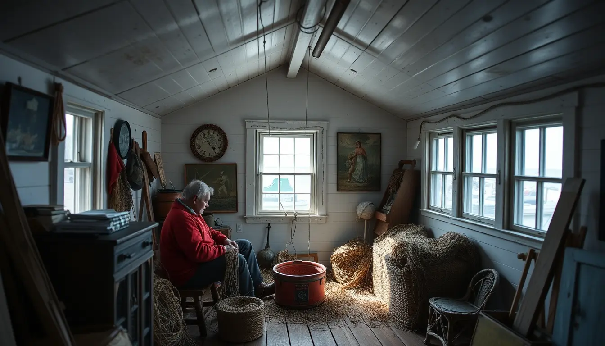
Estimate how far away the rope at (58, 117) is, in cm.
252.1
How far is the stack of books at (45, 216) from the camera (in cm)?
199.5
